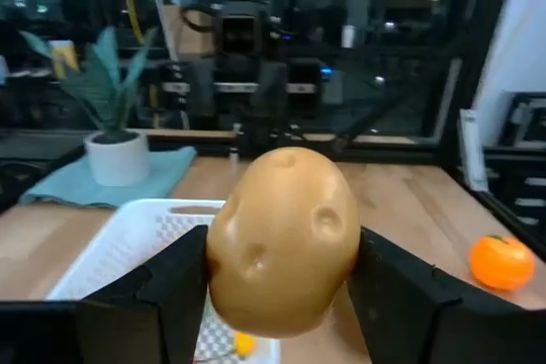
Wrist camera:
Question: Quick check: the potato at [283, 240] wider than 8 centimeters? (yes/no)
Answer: No

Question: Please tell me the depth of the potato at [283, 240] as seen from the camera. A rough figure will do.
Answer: About 8 centimeters

